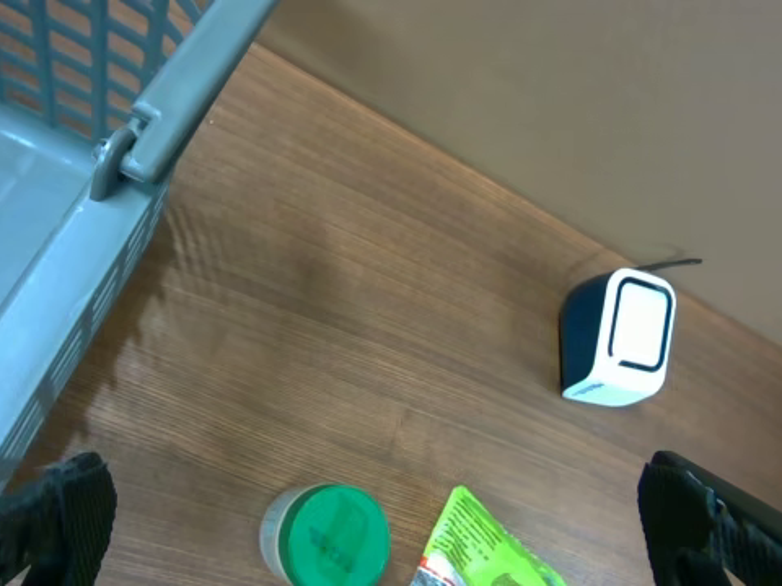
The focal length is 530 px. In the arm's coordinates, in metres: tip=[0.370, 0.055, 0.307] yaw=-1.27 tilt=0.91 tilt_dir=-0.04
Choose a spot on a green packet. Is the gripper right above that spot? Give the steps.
Green packet: at (473, 555)
Where the gripper would land: (198, 499)
Offset right in the picture ~ 0.210 m
Offset up in the picture ~ -0.040 m
Picture right, in the arm's axes = (cos(yaw), sin(yaw)) = (cos(-1.27), sin(-1.27)) = (0.296, -0.955)
Picture up, in the arm's axes = (-sin(yaw), cos(yaw)) = (0.955, 0.296)
Move = offset right * picture right + offset up * picture up = 0.210 * (0.296, -0.955) + (-0.040) * (0.955, 0.296) = (0.024, -0.212) m
New position = tip + move = (0.370, 0.055) + (0.024, -0.212) = (0.394, -0.157) m
Length of the move = sqrt(0.024**2 + (-0.212)**2) = 0.213 m
Lined up (within 0.02 m)? 0.213 >= 0.02, so no
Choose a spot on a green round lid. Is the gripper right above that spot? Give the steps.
Green round lid: at (336, 539)
Where the gripper would land: (198, 499)
Offset right in the picture ~ 0.075 m
Offset up in the picture ~ -0.022 m
Picture right, in the arm's axes = (cos(yaw), sin(yaw)) = (cos(-1.27), sin(-1.27)) = (0.296, -0.955)
Picture up, in the arm's axes = (-sin(yaw), cos(yaw)) = (0.955, 0.296)
Move = offset right * picture right + offset up * picture up = 0.075 * (0.296, -0.955) + (-0.022) * (0.955, 0.296) = (0.001, -0.078) m
New position = tip + move = (0.370, 0.055) + (0.001, -0.078) = (0.371, -0.023) m
Length of the move = sqrt(0.001**2 + (-0.078)**2) = 0.078 m
Lined up (within 0.02 m)? 0.078 >= 0.02, so no
